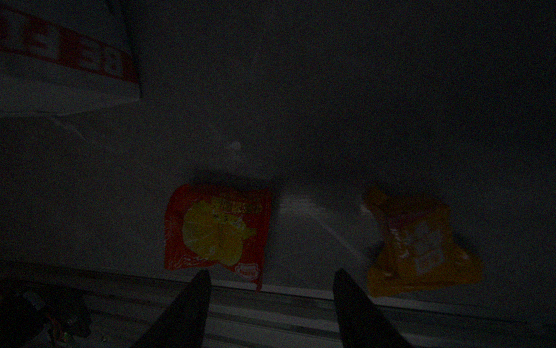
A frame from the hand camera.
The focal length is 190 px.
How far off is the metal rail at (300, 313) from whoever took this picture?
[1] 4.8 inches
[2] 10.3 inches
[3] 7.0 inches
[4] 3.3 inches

[3] 7.0 inches

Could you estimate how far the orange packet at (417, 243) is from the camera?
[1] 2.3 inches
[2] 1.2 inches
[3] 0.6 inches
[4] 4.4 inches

[4] 4.4 inches

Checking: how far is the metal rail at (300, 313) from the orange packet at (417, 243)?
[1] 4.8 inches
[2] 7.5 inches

[1] 4.8 inches

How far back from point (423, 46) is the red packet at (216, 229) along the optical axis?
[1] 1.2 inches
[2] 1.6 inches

[2] 1.6 inches

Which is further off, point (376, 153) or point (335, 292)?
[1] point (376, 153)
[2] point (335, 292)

[1] point (376, 153)

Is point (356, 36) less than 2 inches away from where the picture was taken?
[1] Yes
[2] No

[2] No

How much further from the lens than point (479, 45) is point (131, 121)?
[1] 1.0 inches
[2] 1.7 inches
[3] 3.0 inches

[3] 3.0 inches

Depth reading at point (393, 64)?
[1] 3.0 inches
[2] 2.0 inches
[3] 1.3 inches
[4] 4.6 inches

[4] 4.6 inches

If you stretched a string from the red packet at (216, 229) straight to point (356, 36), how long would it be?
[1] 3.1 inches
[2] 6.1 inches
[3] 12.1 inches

[2] 6.1 inches

